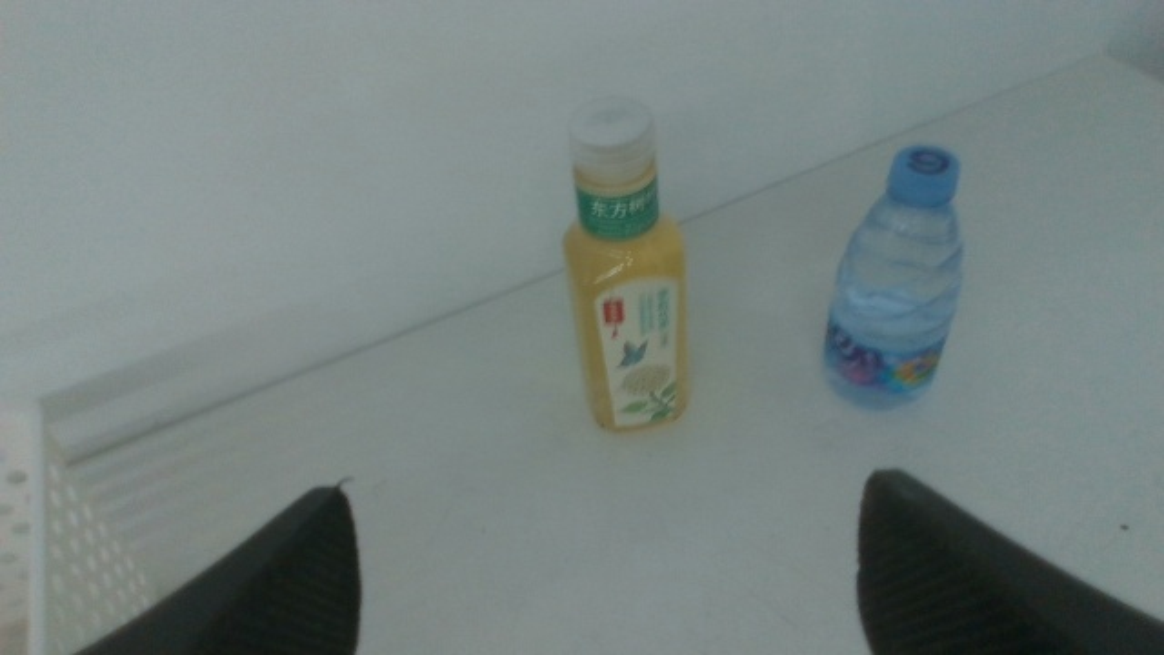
From the image, the width of the bottle near x=624, y=239 is estimated at 59 mm.
